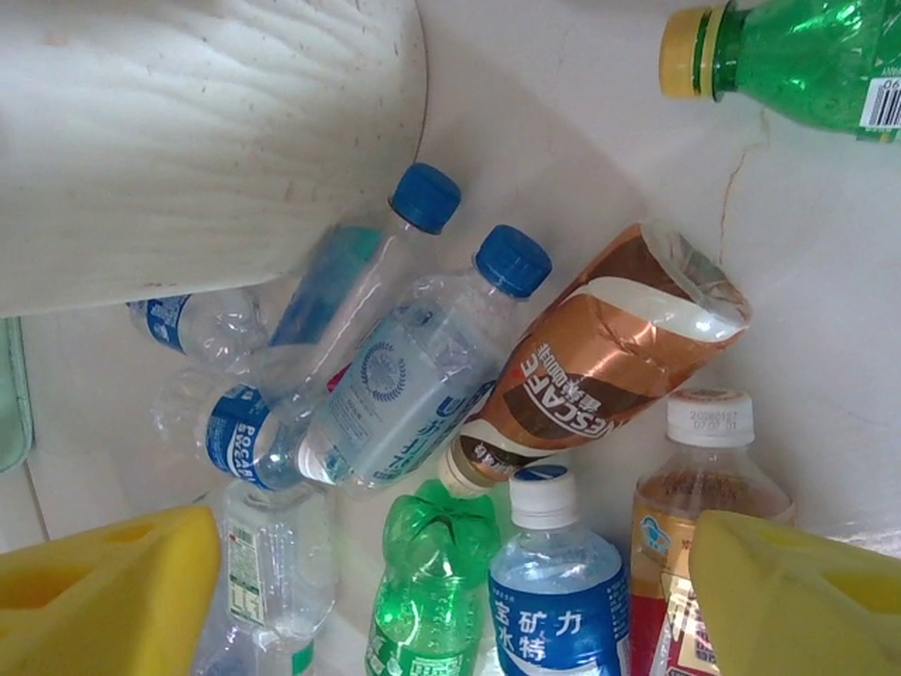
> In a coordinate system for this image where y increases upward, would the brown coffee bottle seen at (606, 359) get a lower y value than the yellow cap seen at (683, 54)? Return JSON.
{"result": "yes"}
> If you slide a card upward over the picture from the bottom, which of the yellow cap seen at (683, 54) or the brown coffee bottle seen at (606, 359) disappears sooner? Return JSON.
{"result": "the brown coffee bottle"}
